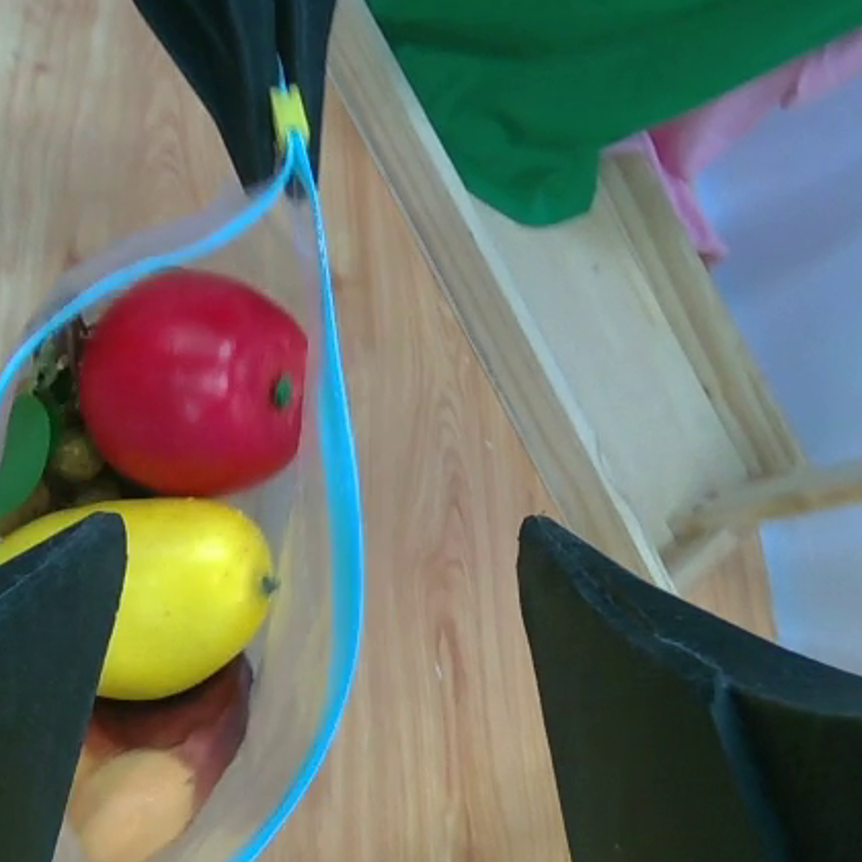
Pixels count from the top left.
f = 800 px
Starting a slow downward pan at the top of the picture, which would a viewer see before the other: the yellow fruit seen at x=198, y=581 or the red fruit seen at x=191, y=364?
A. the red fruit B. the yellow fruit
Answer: A
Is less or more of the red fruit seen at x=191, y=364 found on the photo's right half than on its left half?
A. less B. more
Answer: A
